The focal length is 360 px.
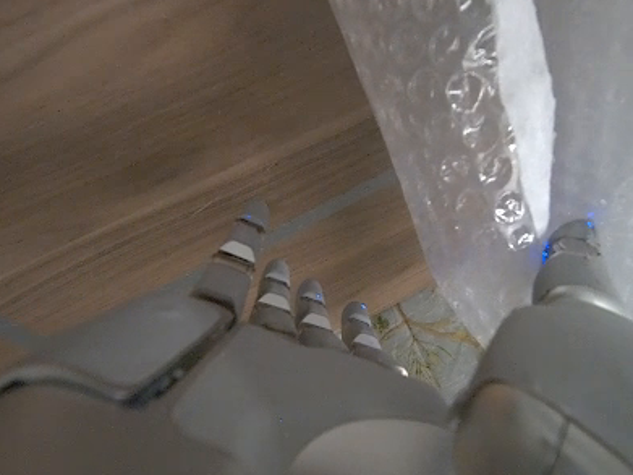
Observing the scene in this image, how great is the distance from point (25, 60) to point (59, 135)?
4.1cm

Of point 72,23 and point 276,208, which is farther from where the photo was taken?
point 276,208

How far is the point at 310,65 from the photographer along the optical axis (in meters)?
0.268

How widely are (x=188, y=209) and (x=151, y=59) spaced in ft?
0.366

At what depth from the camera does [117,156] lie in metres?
0.272

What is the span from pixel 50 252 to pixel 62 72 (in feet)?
0.443

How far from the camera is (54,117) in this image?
24.5cm

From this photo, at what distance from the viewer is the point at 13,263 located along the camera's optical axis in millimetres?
302

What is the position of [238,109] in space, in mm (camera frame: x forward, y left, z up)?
(274, 52, 83)

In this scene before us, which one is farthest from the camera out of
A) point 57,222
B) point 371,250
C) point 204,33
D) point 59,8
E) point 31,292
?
point 371,250

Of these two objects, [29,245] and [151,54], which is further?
[29,245]

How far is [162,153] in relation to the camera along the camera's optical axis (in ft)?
0.919

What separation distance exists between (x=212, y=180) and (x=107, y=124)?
0.246 ft

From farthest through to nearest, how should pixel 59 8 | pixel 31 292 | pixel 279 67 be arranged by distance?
pixel 31 292
pixel 279 67
pixel 59 8

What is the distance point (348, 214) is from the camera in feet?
1.264

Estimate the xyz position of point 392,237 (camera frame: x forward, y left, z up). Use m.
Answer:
(0.440, -0.097, 0.000)

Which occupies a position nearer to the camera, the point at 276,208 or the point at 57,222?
the point at 57,222

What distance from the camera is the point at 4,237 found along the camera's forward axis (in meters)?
0.287

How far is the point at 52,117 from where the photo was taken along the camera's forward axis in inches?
9.62

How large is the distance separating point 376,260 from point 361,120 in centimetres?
19.4

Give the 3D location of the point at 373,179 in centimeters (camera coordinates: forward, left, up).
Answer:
(36.1, -5.9, 5.4)

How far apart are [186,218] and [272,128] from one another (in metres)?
0.102

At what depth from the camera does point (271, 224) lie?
1.179 ft
